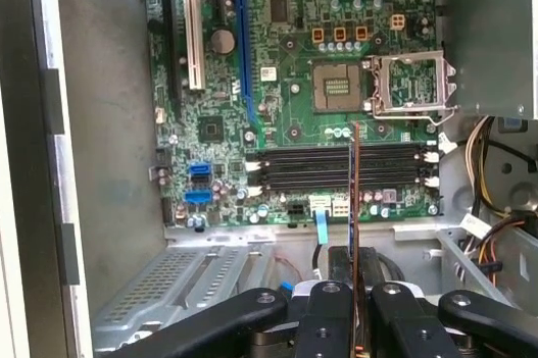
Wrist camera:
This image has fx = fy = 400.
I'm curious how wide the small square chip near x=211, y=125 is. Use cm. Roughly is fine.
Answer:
Probably around 2 cm.
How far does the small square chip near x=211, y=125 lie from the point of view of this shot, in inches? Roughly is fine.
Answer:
Around 14 in.
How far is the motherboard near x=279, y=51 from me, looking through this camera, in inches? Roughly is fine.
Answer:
About 13 in from the camera.
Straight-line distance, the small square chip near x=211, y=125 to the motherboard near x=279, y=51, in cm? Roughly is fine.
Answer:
It's about 9 cm.
